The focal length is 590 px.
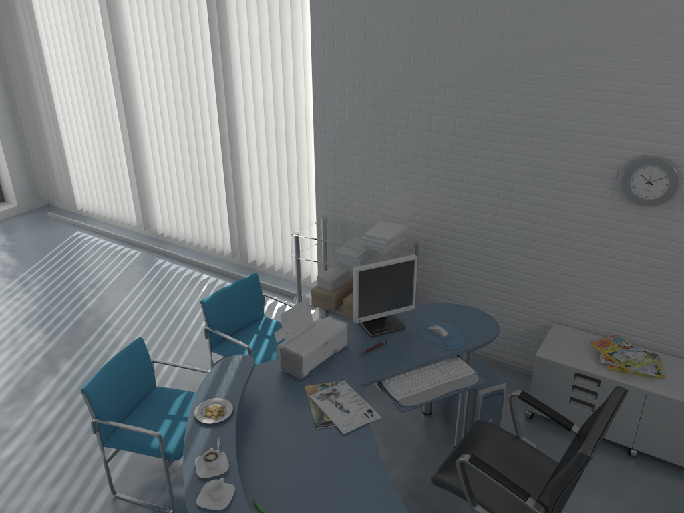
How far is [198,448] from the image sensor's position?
7.53ft

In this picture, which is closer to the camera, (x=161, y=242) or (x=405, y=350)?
(x=405, y=350)

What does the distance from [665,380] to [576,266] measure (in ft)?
2.65

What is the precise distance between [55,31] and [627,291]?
5520 millimetres

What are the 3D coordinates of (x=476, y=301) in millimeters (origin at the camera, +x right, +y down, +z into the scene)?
(949, 318, 4175)

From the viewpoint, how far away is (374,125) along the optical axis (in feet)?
13.4

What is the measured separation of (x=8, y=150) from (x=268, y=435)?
571 centimetres

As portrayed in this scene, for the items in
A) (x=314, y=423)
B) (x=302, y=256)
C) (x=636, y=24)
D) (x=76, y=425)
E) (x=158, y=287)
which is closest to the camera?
(x=314, y=423)

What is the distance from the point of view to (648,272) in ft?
11.4

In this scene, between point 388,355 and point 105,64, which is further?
point 105,64

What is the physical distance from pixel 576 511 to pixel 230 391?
1934 millimetres

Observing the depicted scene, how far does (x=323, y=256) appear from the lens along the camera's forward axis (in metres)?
4.34

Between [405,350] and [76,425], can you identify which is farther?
[76,425]

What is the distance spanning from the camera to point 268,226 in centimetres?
517

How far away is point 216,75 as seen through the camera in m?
4.78

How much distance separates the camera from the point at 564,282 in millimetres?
3767

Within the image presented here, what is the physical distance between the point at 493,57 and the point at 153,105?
317 centimetres

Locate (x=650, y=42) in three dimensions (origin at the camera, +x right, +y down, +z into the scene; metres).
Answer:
(1.58, -1.09, 3.02)

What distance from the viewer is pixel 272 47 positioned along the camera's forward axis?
437cm

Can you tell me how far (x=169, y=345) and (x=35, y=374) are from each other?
0.93 metres

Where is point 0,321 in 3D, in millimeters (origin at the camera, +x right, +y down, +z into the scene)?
(-2786, 531, 4831)

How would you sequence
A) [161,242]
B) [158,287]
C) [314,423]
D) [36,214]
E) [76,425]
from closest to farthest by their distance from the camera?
[314,423] → [76,425] → [158,287] → [161,242] → [36,214]

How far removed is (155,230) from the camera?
238 inches
